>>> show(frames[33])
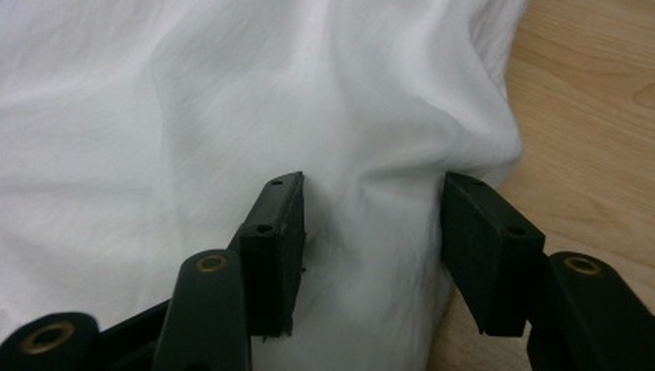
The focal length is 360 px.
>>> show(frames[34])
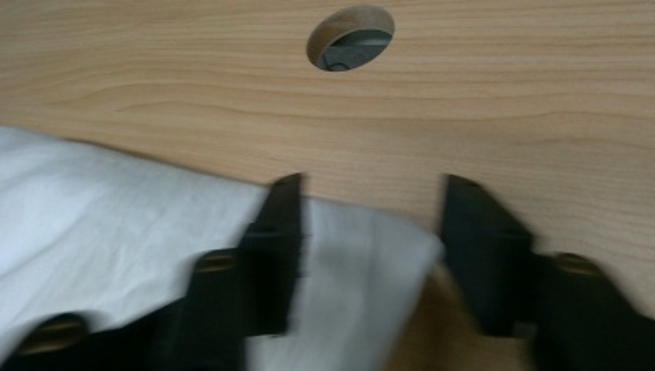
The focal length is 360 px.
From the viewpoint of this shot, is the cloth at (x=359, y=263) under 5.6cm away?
no
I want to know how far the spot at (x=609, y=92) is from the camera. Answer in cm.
~13.6cm
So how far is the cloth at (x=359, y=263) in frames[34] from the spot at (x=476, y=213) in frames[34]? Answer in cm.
~4.9cm
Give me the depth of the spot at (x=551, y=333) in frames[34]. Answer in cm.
~6.1cm
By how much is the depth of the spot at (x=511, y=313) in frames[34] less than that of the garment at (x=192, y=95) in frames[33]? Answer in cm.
5.0cm
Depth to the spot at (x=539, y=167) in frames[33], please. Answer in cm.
~12.1cm
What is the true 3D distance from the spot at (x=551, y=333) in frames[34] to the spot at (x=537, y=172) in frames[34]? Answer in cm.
~8.6cm
